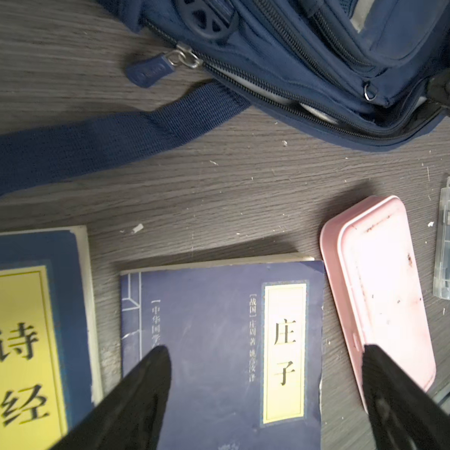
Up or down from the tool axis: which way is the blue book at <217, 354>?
Down.
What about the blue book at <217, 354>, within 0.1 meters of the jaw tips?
Yes.
